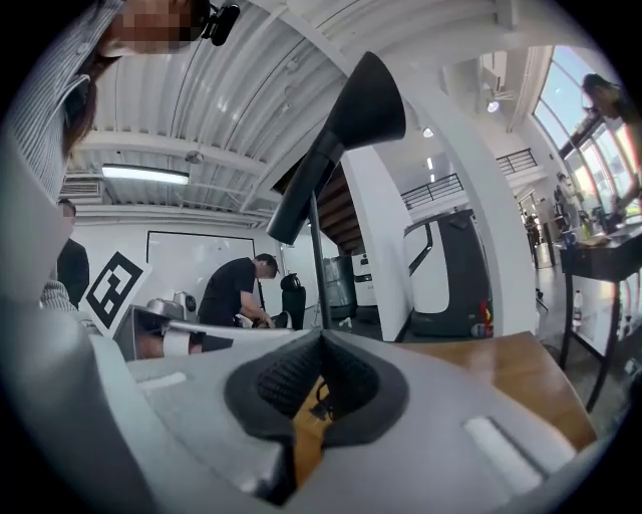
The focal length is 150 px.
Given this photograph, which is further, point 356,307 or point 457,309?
point 356,307

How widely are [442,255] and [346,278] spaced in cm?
144.4

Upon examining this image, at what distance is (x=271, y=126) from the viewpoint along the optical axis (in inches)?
56.95

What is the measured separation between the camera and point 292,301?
142.9 centimetres

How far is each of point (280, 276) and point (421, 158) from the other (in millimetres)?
6433

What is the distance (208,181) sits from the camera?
1.996 metres

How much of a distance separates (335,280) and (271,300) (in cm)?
181.6

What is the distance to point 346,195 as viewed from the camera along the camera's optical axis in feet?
7.807

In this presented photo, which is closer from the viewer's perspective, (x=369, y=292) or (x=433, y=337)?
(x=433, y=337)

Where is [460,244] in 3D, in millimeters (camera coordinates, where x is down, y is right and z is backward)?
(-92, 1049, -907)

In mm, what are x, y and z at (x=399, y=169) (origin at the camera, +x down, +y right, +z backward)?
(-3429, 3038, -5076)

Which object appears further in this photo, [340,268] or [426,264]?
[340,268]

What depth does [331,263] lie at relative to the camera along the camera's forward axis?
2384 millimetres

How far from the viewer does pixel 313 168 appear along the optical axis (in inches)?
6.73

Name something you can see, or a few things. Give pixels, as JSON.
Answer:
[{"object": "stem", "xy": [321, 279]}]

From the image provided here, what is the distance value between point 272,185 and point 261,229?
1.642m

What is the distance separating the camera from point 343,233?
9.825 feet

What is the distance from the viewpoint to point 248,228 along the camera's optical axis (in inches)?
133.50
